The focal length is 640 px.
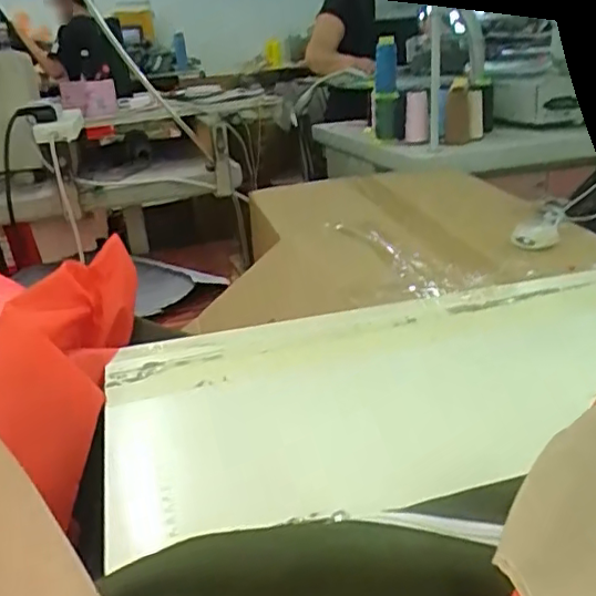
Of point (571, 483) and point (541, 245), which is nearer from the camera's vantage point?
point (571, 483)

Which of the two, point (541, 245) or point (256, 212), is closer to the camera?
point (541, 245)

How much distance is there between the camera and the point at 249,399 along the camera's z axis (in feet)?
1.729

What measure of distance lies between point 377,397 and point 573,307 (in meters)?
0.224

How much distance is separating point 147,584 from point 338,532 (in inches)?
3.62

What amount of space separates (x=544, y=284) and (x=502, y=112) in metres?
0.994

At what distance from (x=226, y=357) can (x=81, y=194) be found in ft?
2.310

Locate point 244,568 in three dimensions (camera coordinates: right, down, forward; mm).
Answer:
(-25, 125, 294)

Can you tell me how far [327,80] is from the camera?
2.009 metres

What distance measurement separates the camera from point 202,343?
0.562 metres

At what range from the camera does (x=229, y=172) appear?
1179 mm

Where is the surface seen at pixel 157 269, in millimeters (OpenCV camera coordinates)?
(-257, -52, 1168)

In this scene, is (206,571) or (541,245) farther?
(541,245)

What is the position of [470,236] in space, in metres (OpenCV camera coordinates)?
(0.248, -0.088, 0.915)

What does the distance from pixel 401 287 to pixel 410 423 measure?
183 millimetres

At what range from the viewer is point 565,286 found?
636 millimetres

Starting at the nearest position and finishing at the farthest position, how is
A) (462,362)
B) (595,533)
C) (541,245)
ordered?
1. (595,533)
2. (462,362)
3. (541,245)

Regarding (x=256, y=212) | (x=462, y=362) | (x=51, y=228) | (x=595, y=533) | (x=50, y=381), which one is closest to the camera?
(x=595, y=533)

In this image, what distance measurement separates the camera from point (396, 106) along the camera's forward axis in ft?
4.491

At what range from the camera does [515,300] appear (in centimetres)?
60.8

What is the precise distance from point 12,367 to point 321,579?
0.987 feet

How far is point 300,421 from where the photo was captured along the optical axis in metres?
0.562

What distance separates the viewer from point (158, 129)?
59.78 inches
